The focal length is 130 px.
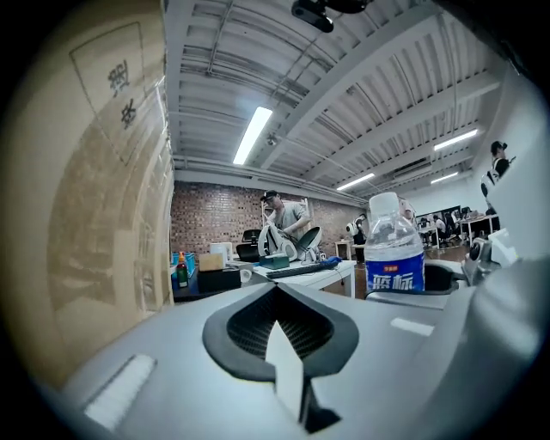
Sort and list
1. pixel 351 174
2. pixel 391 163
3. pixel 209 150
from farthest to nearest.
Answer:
1. pixel 351 174
2. pixel 391 163
3. pixel 209 150

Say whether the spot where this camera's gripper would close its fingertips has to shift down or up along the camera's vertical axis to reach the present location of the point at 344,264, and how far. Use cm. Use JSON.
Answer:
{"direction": "down", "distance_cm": 24.4}

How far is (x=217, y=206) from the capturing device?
8.911 ft

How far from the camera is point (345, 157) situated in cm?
264.9

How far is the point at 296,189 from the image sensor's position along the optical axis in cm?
397.9

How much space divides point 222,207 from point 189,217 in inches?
28.67

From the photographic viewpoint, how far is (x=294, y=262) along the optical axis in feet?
3.559

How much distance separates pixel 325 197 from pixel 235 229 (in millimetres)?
3508

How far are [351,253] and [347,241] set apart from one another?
0.656m

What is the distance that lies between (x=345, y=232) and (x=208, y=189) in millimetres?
5046

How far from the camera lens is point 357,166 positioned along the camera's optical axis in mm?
3388

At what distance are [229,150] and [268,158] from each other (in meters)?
0.877

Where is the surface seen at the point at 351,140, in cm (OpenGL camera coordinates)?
(168.6, 177.0, -239.1)

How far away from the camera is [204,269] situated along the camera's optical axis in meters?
0.538

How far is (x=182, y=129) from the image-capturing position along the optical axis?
1.736 meters

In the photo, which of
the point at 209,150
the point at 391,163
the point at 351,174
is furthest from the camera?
the point at 351,174

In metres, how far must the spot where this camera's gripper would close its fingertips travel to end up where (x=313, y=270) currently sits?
0.674

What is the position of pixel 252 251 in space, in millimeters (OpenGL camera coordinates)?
(-333, -457, -1826)

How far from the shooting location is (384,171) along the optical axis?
10.237 ft

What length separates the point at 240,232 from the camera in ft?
9.410

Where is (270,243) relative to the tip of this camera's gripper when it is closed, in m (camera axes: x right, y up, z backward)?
(-0.053, -0.159, -1.028)

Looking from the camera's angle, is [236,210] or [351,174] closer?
[236,210]

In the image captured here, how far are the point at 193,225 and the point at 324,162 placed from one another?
11.352 ft

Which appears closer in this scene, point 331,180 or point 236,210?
point 236,210

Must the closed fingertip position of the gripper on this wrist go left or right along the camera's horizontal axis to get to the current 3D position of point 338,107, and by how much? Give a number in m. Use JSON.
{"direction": "right", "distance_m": 1.028}

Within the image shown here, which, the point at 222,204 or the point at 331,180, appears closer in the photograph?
the point at 222,204

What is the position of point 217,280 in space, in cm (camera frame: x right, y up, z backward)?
(-25.7, -27.2, -52.2)
